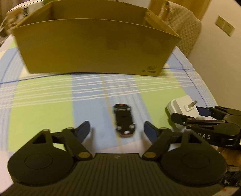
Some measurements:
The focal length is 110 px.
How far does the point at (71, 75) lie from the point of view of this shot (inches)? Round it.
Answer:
About 9in.
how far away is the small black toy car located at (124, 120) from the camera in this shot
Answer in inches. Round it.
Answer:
Maybe 7in.
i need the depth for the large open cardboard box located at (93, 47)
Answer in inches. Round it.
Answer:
7in or so.
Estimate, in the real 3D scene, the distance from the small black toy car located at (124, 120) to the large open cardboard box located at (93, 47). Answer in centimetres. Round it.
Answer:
I'd say 14cm.
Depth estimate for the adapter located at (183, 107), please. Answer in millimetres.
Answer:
193mm, roughly.
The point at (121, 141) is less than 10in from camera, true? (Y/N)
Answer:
Y
